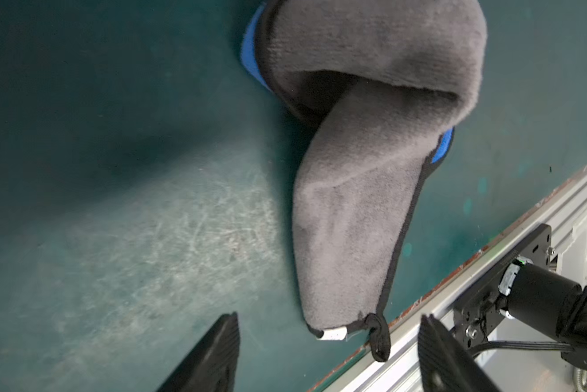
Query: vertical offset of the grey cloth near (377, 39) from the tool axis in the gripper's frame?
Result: 7.6 cm up
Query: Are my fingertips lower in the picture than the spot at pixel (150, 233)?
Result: yes
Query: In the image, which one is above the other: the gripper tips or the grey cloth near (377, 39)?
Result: the grey cloth near (377, 39)
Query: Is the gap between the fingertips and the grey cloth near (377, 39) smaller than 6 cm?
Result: no
